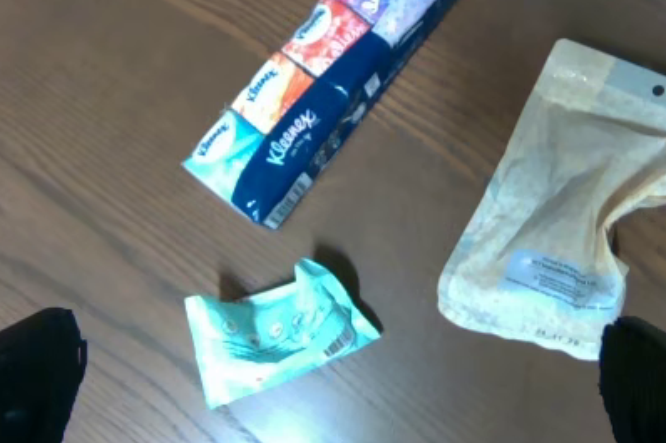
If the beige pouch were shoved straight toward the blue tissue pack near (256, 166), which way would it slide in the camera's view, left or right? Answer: left
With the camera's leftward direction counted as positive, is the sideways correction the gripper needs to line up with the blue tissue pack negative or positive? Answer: positive
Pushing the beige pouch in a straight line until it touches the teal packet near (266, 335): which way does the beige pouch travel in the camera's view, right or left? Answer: left
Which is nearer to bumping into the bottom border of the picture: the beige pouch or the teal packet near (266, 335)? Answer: the teal packet
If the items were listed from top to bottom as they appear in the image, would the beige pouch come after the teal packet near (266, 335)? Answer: no
